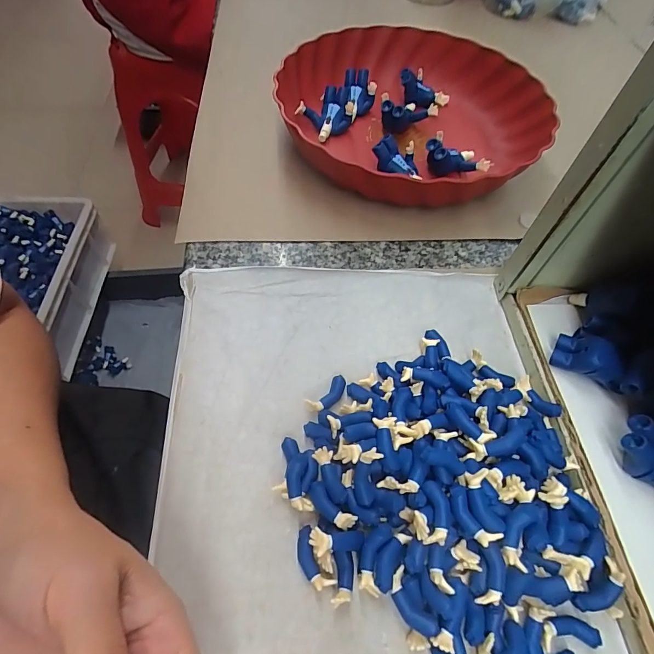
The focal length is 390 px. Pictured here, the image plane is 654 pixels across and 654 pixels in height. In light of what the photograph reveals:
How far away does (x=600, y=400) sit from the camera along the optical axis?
0.235 m

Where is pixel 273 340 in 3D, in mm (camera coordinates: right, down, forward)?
(-37, 9, 265)

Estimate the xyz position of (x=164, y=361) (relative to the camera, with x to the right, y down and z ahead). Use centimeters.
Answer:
(-41.8, 8.8, 100.6)

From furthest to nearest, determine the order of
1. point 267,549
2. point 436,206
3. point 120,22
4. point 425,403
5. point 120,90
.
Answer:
point 120,90
point 120,22
point 436,206
point 425,403
point 267,549

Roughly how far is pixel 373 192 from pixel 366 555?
252 mm

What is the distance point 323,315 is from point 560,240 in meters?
0.156

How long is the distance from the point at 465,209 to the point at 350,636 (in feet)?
1.004

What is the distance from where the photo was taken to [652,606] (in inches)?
7.16

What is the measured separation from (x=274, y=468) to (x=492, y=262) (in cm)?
22.7

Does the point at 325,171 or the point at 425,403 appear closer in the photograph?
the point at 425,403

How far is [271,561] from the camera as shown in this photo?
7.81 inches

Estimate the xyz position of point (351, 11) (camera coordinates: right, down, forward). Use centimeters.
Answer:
(3.9, -50.5, 62.5)

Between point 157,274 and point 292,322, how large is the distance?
89.5 centimetres

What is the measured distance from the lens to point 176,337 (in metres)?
1.009

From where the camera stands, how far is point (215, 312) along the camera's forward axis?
0.273 metres

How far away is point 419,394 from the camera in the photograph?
240 mm

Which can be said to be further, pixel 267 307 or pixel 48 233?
pixel 48 233

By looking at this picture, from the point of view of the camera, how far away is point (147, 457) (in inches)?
12.00

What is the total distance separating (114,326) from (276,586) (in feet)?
3.430

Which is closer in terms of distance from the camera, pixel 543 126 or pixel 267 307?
pixel 267 307

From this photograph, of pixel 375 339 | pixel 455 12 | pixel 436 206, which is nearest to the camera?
pixel 375 339

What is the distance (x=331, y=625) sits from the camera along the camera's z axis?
18.6 cm

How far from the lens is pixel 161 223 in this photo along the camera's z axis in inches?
50.44
